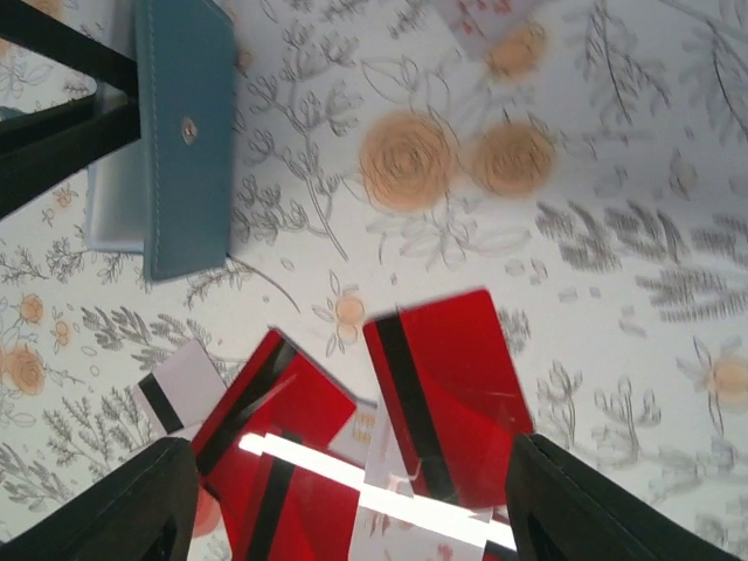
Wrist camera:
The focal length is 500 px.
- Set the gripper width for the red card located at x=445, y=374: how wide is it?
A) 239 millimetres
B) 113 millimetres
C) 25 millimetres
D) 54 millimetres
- D
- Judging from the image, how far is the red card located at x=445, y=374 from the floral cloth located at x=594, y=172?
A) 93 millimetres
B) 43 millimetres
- A
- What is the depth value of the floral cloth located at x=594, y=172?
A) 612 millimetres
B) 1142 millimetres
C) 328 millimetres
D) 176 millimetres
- D
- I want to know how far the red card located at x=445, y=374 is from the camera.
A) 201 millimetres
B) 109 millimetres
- A
